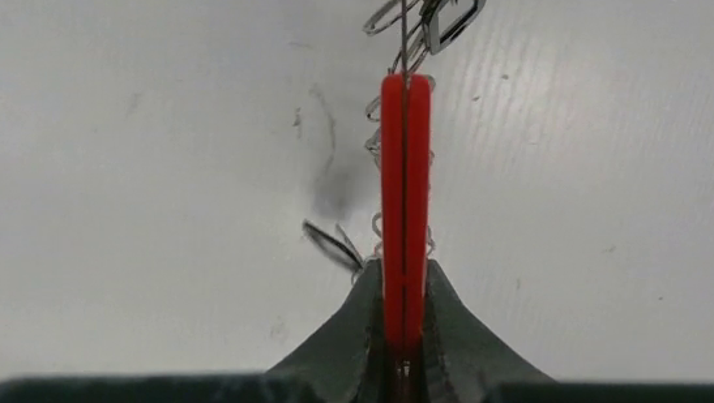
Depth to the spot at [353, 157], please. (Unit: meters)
0.278 m.
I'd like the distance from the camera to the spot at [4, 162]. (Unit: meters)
0.295 m.
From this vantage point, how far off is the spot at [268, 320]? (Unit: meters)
0.313 m.
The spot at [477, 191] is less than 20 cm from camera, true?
No.
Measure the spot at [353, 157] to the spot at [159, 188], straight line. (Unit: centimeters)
9.9 cm.
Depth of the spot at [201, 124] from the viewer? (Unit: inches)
11.0 in.
